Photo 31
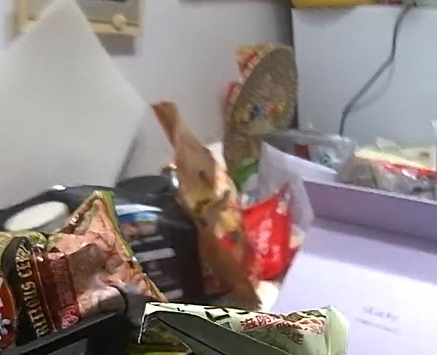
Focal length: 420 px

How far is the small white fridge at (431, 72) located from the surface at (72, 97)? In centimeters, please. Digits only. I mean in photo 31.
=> 74.9
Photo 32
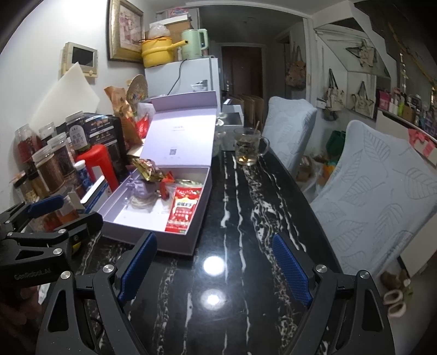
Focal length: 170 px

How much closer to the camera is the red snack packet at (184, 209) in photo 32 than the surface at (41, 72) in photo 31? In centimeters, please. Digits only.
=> 16.6
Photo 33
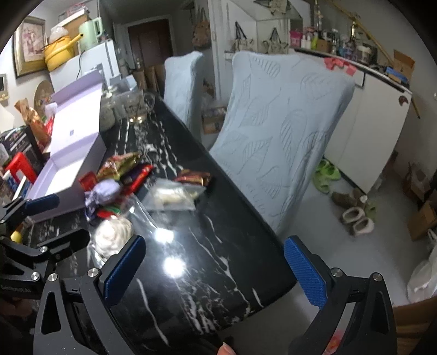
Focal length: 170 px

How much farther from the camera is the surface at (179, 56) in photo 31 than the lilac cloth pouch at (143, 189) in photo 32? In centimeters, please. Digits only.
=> 39.3
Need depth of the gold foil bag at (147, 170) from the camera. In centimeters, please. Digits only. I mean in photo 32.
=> 38.6
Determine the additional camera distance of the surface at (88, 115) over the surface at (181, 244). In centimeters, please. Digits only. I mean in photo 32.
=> 12.0
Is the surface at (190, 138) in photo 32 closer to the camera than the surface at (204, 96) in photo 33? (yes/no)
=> Yes.
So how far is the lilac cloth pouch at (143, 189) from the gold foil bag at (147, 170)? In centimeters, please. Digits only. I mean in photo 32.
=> 5.1
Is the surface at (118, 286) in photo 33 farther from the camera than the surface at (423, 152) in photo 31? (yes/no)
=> No.
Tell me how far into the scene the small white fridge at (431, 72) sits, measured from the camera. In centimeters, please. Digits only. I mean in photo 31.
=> 85.4
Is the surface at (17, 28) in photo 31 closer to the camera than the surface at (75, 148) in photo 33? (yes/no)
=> No.
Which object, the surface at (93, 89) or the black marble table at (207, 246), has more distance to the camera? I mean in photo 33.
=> surface at (93, 89)
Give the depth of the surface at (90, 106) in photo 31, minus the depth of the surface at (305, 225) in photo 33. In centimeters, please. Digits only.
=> -41.7
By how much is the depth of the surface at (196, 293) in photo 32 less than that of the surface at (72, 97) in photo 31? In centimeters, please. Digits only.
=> 32.9
